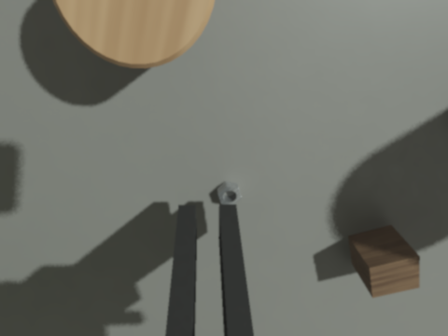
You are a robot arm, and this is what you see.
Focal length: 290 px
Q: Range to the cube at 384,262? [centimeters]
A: 14.0 cm
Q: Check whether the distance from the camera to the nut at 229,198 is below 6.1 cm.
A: nope
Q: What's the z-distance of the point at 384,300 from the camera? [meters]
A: 0.185 m
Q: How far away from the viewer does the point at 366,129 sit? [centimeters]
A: 13.0 cm
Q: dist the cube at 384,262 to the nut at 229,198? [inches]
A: 3.0 in
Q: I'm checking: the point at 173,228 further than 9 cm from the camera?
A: yep
